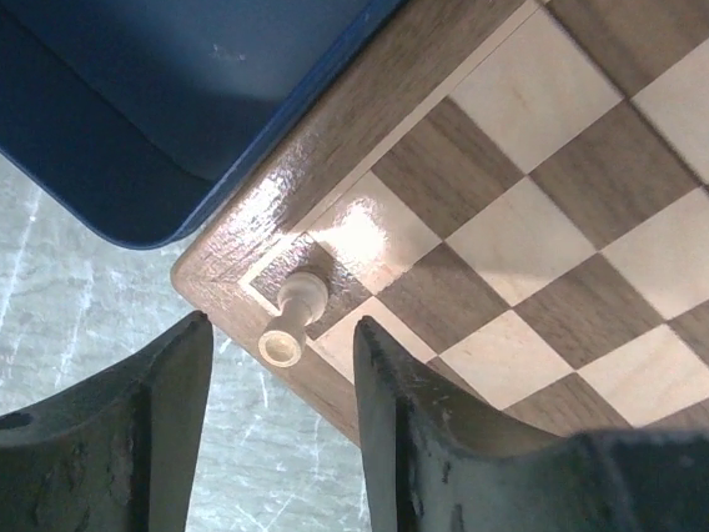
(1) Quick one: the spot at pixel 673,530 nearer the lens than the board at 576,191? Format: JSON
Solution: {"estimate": true}
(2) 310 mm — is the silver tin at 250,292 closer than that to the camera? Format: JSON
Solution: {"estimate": null}
